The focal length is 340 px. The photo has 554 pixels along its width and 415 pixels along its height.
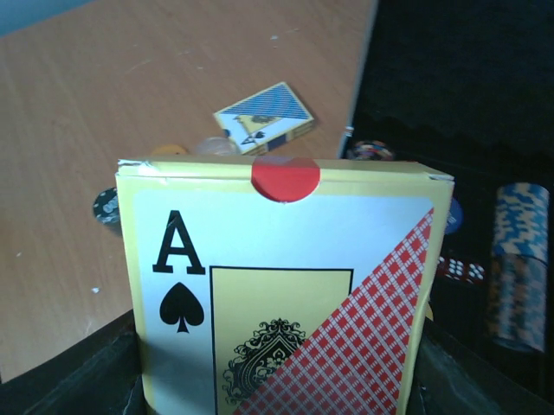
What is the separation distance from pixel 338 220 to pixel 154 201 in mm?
35

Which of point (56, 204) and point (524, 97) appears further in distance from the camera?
point (56, 204)

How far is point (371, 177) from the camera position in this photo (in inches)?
2.46

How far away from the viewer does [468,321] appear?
282 mm

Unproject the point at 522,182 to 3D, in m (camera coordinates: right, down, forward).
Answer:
(0.220, -0.021, 0.300)

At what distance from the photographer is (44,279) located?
0.325m

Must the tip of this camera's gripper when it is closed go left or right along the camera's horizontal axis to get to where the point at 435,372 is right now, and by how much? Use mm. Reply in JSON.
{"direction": "right", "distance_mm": 29}

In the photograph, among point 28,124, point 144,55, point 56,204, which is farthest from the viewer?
point 144,55

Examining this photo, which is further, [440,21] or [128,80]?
[128,80]

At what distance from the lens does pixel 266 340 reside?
0.071 metres

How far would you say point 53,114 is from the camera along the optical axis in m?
0.412

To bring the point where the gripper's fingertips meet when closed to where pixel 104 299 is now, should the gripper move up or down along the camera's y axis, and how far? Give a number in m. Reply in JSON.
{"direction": "down", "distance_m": 0.055}

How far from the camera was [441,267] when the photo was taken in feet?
0.967

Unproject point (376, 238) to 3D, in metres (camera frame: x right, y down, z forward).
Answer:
(0.019, 0.006, 0.065)

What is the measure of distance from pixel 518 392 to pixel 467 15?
22.9 cm

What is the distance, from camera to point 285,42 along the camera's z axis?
1.458 ft

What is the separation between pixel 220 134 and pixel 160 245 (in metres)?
0.337

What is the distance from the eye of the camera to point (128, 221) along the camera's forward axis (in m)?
0.064

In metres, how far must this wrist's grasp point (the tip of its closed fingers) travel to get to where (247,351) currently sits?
0.025

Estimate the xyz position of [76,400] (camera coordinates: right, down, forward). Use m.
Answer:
(-0.031, 0.030, 0.052)

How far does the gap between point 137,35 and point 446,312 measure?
1.646 feet

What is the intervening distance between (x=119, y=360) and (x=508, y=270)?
303 mm

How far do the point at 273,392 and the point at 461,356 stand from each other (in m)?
0.040

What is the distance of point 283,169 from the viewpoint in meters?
0.061

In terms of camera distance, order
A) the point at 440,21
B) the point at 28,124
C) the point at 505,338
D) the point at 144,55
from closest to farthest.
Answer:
the point at 440,21 < the point at 505,338 < the point at 28,124 < the point at 144,55

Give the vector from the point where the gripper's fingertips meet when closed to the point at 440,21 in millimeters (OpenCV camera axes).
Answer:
(104, -152, 121)

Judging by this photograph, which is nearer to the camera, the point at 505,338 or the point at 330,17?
the point at 505,338
